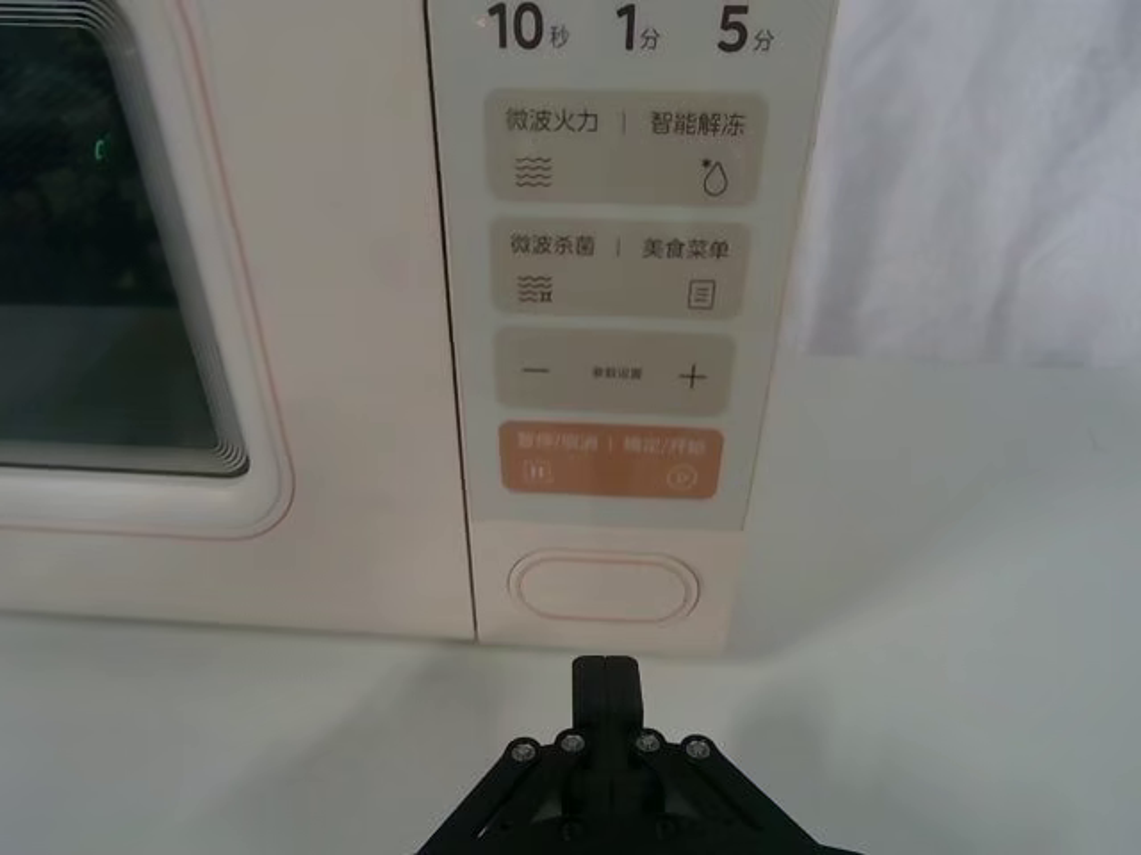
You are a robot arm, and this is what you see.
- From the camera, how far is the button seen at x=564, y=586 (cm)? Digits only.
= 21.5
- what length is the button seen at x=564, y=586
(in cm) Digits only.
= 5.8
